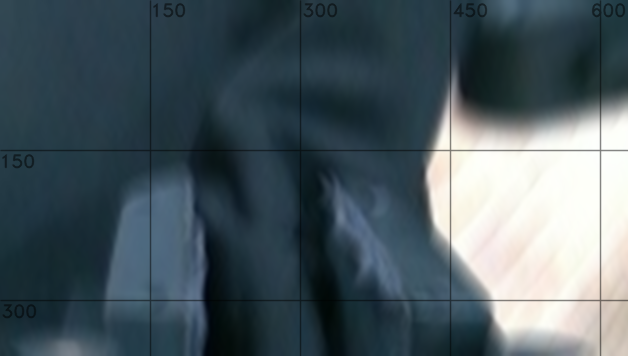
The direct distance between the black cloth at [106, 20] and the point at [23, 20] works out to 1.8 centimeters.
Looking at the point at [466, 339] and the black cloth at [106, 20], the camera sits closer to the point at [466, 339].
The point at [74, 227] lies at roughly 15.9 centimeters from the camera.
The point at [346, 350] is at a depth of 9.7 centimeters.
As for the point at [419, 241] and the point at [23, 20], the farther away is the point at [23, 20].
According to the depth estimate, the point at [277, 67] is 15.0 centimeters from the camera.
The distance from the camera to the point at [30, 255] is 15.7 centimeters.
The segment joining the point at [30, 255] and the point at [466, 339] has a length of 10.7 centimeters.
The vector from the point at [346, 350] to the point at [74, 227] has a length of 8.3 centimeters.
